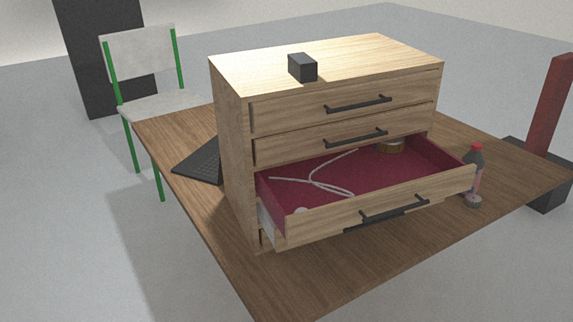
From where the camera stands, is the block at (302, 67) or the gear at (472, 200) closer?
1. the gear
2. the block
2
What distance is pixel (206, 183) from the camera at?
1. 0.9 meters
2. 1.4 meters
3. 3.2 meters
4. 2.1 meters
2
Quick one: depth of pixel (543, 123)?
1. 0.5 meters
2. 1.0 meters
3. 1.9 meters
3
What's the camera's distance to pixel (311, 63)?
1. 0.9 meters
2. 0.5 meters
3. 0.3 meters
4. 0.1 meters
1
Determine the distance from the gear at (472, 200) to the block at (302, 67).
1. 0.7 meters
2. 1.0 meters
1
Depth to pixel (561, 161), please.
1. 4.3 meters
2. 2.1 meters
2
